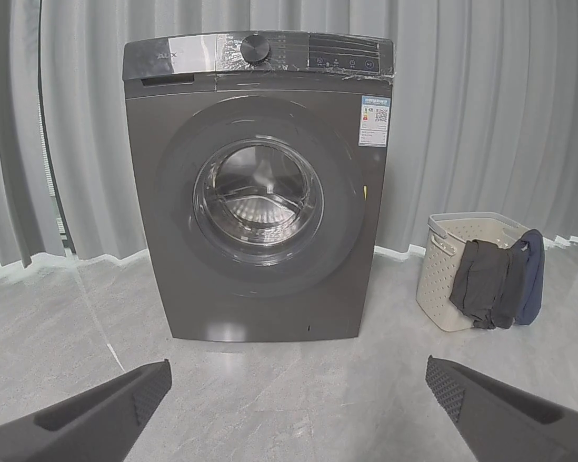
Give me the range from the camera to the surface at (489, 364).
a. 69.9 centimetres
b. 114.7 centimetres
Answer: a
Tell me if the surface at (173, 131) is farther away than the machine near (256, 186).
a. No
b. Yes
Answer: a
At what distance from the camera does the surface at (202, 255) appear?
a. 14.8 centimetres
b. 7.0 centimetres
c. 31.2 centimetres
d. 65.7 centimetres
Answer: d
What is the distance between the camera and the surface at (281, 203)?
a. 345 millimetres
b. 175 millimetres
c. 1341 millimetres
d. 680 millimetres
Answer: d
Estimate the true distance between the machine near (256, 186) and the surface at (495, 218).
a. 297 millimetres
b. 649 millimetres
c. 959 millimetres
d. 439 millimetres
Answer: c
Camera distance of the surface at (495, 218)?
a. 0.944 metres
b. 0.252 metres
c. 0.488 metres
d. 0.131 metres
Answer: a
